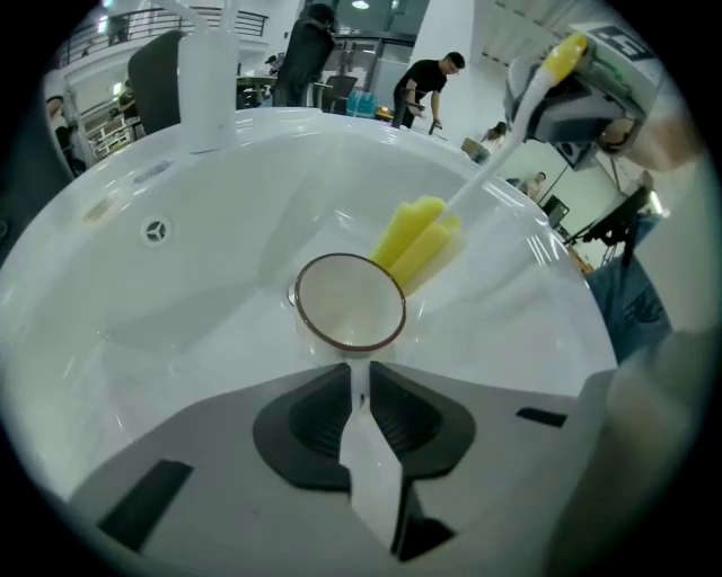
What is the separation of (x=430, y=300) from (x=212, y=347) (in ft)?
0.966

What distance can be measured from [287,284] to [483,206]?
0.313m

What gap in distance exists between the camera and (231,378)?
0.140m

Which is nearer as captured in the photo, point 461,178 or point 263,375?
point 263,375

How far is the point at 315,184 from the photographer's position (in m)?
0.241

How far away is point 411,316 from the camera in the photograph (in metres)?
0.236

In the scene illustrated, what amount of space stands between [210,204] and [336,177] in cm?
20.9

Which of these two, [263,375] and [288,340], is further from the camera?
[288,340]

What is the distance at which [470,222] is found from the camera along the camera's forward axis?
0.230 m

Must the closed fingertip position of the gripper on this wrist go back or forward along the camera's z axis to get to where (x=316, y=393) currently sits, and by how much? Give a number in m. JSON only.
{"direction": "back", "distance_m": 0.037}

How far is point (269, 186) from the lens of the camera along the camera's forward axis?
17.5 centimetres

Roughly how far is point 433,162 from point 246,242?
281 mm

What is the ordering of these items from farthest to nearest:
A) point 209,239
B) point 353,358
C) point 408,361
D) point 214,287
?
point 408,361, point 214,287, point 209,239, point 353,358

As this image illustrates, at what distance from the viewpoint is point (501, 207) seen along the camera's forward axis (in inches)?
7.69

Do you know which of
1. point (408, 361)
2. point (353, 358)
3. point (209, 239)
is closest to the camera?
point (353, 358)

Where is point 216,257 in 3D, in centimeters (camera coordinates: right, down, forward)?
(-15.0, -2.7, 14.7)

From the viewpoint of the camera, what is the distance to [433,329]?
220 mm

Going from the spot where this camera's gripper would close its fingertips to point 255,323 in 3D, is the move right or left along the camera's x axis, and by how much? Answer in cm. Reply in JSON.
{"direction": "left", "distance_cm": 13.1}

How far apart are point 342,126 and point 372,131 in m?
0.052

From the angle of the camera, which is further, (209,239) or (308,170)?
(308,170)

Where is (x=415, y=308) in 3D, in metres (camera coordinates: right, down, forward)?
(0.086, 0.038, 0.243)

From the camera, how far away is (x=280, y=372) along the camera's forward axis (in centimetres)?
16.2

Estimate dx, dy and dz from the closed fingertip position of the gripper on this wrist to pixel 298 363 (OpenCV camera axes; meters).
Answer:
(-0.074, 0.037, 0.063)

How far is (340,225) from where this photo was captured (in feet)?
0.964

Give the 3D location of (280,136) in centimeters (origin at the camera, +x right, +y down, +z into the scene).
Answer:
(-9.2, -17.4, 15.4)

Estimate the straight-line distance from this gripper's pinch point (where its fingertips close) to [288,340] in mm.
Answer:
118
